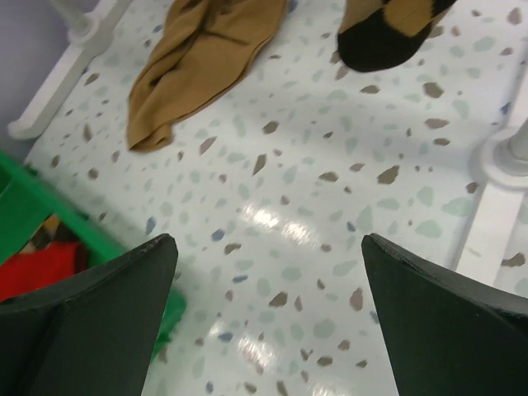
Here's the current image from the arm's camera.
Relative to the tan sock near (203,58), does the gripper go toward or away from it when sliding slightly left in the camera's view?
toward
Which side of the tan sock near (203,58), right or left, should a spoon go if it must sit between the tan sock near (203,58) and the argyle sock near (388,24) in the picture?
right
